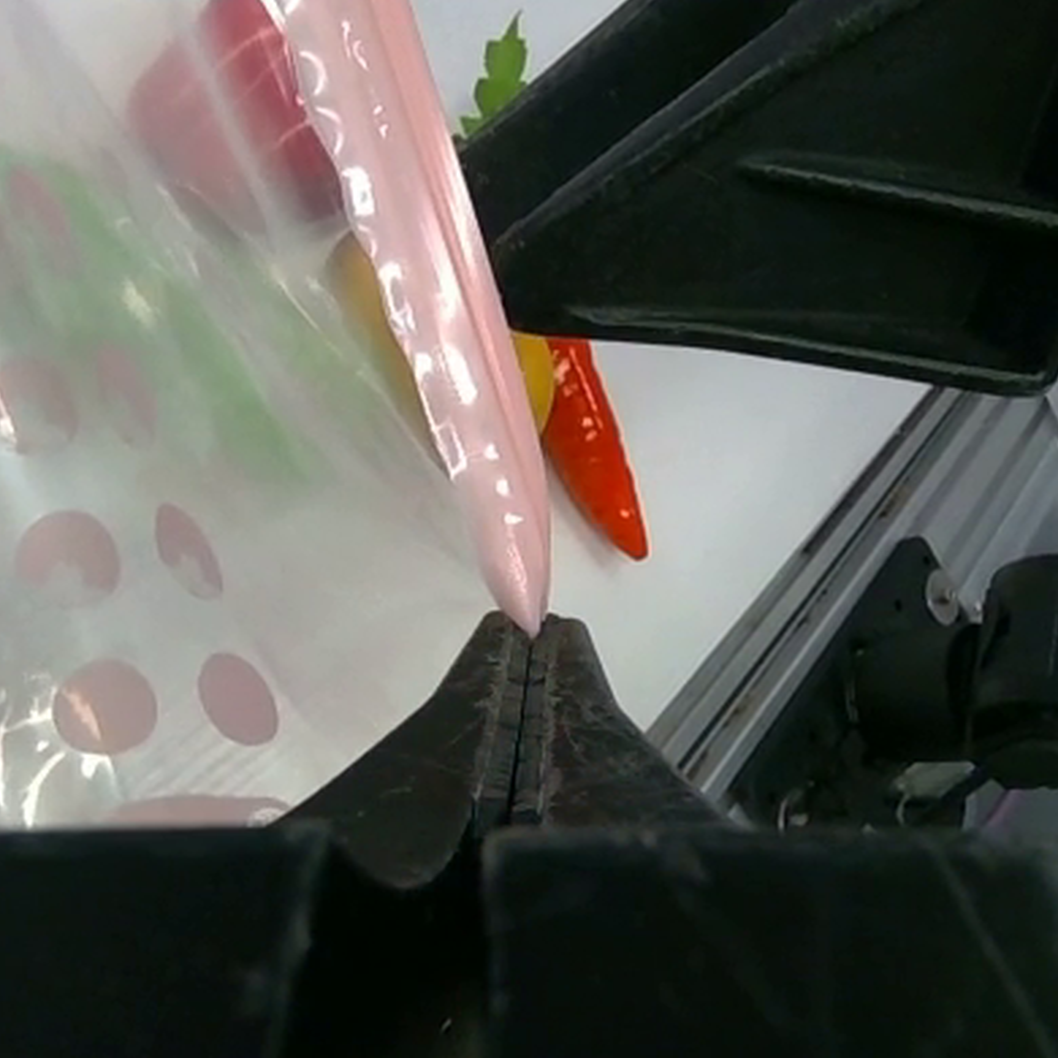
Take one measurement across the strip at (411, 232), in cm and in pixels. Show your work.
Actual size ~ 1.3 cm
Endpoints: (367, 246), (473, 214)
Apparent size = sqrt((473 - 367)**2 + (246 - 214)**2) = 111 px
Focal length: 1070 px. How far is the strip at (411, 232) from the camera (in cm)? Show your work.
Depth = focal length * actual size / apparent size = 1070 * 1.3 / 111 = 12.5 cm
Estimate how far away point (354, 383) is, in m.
0.36
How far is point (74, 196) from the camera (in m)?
0.32
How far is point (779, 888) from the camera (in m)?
0.03
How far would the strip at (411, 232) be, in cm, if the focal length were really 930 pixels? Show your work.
Depth = focal length * actual size / apparent size = 930 * 1.3 / 111 = 10.9 cm
